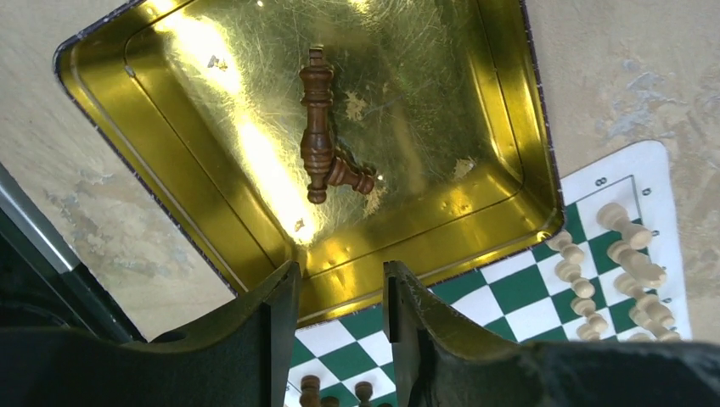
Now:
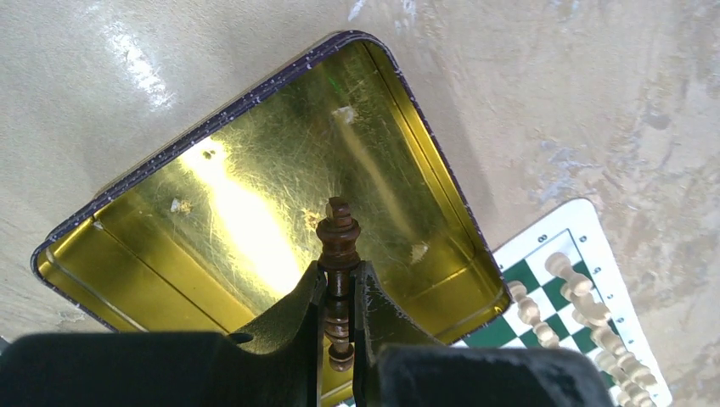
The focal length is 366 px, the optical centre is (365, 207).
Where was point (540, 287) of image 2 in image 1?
[586, 241]
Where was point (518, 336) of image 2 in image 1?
[550, 295]
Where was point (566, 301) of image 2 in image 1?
[613, 263]
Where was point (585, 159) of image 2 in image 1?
[670, 92]
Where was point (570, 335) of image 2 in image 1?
[608, 306]
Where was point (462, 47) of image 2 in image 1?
out of view
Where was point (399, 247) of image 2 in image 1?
[443, 158]
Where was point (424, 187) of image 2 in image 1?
[480, 90]
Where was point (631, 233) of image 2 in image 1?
[702, 196]
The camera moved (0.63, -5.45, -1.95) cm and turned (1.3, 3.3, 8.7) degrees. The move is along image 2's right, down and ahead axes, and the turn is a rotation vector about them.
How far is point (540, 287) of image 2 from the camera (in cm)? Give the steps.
Match in image 1: (586, 241)
Lens distortion: small
With the camera's turn undone = (586, 241) rotated by (-1.3, -3.3, -8.7) degrees = (562, 217)
Parallax in y = 217 - 287 = -70 px
Pixels from centre = 217 - 207 = 10 px
Depth = (focal length * move down - pixels from centre * move ahead) / parallax = (366 * (-5.45) - 10 * (-1.95)) / (-70) = (-1994.7 - (-19.5)) / (-70) = -1975.2 / (-70) = 28.2 cm
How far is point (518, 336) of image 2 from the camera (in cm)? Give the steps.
Match in image 1: (550, 295)
Lens distortion: small
With the camera's turn undone = (550, 295) rotated by (-1.3, -3.3, -8.7) degrees = (537, 274)
Parallax in y = 274 - 336 = -62 px
Pixels from centre = 274 - 207 = 67 px
Depth = (focal length * move down - pixels from centre * move ahead) / parallax = (366 * (-5.45) - 67 * (-1.95)) / (-62) = (-1994.7 - (-130.65)) / (-62) = -1864.05 / (-62) = 30.1 cm
